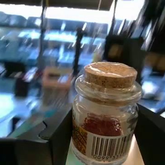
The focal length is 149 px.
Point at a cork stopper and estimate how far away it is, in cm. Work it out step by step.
Location: (110, 76)
Edges: (84, 75), (136, 75)
Apparent size = 136 − 84 = 52 px
True size ≈ 2.9 cm
Distance = focal length × true size ÷ apparent size = 149 × 2.9 ÷ 52 = 8.3 cm
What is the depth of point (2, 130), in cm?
215.7
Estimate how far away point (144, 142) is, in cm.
8.2
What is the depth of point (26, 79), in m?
2.052
